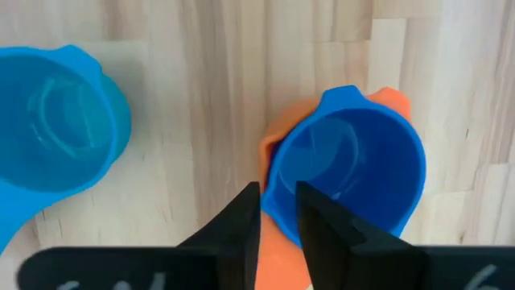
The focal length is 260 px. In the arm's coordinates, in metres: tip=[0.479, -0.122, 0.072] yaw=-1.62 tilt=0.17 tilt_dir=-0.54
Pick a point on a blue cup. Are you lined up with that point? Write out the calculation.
Blue cup: pixel (346, 167)
Where the gripper would land: (262, 153)
Error right in the image ≈ 0.043 m
Error up in the image ≈ 0.000 m
Image right, in the arm's axes = (cos(yaw), sin(yaw)) = (cos(-1.62), sin(-1.62)) = (-0.049, -0.999)
Image up, in the arm's axes = (-sin(yaw), cos(yaw)) = (0.999, -0.049)
Move = error right × image right + error up × image up = 0.043 × (-0.049, -0.999) + 0.000 × (0.999, -0.049) = (-0.002, -0.043) m
Target = tip + move = (0.479, -0.122) + (-0.002, -0.043) = (0.477, -0.165) m
Distance to move = √((-0.002)² + (-0.043)²) = 0.043 m
Lined up (within 0.02 m)? 0.043 ≥ 0.02, so no
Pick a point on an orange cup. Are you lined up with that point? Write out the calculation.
Orange cup: pixel (277, 241)
Where the gripper would land: (262, 153)
Error right in the image ≈ 0.000 m
Error up in the image ≈ -0.026 m
Image right, in the arm's axes = (cos(yaw), sin(yaw)) = (cos(-1.62), sin(-1.62)) = (-0.049, -0.999)
Image up, in the arm's axes = (-sin(yaw), cos(yaw)) = (0.999, -0.049)
Move = error right × image right + error up × image up = 0.000 × (-0.049, -0.999) + (-0.026) × (0.999, -0.049) = (-0.026, 0.001) m
Target = tip + move = (0.479, -0.122) + (-0.026, 0.001) = (0.453, -0.121) m
Distance to move = √((-0.026)² + 0.001²) = 0.026 m
Lined up (within 0.02 m)? 0.026 ≥ 0.02, so no
